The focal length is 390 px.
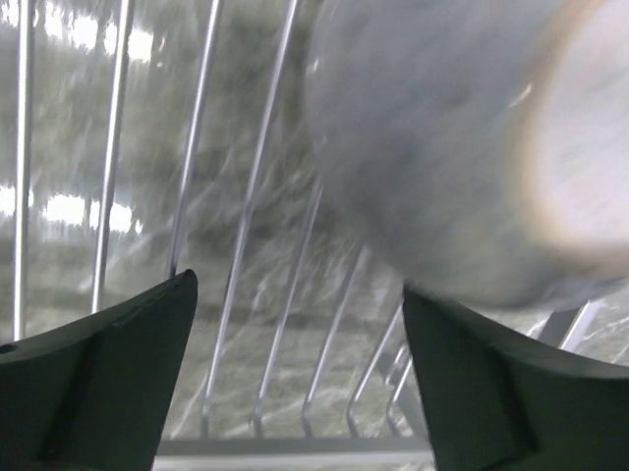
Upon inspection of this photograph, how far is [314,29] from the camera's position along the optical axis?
0.160 m

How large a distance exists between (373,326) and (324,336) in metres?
0.031

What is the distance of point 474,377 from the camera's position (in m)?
0.084

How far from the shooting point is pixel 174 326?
0.417 ft

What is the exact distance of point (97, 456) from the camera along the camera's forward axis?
3.30 inches

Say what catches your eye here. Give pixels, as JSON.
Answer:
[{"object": "cream-white cup", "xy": [432, 147]}]

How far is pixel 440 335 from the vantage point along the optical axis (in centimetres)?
10.5

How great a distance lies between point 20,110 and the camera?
145 mm

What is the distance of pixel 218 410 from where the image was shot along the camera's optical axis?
227 millimetres

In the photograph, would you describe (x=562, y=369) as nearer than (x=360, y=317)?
Yes

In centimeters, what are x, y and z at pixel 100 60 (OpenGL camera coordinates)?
(-8.1, 6.8, -14.5)

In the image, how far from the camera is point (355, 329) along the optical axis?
230mm

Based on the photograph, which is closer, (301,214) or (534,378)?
(534,378)

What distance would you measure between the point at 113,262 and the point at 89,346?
0.107 m

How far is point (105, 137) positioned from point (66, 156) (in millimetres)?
17

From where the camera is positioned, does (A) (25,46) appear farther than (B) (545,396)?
Yes

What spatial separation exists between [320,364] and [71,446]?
6.73 inches

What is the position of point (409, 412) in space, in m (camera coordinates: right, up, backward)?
(0.069, -0.125, -0.273)
